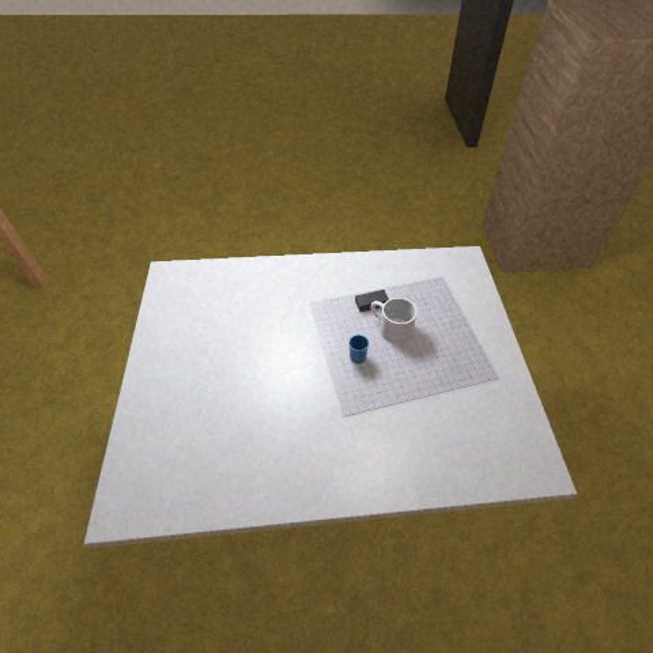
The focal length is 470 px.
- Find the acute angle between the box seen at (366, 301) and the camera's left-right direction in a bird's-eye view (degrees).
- 16 degrees.
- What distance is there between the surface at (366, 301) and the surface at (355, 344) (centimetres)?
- 13.9 cm.
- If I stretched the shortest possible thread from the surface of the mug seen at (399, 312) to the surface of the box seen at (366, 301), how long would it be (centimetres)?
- 2.3 cm.
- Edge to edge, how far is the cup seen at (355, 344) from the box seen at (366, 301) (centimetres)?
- 11.6 cm.
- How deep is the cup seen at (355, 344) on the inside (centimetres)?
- 5.5 cm.
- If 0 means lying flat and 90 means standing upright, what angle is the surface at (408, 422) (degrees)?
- 0 degrees.
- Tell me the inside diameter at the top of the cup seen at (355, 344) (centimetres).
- 4.1 cm.
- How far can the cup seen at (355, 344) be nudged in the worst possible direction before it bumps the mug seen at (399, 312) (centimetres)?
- 6.1 cm.
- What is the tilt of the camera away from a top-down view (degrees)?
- 39 degrees.
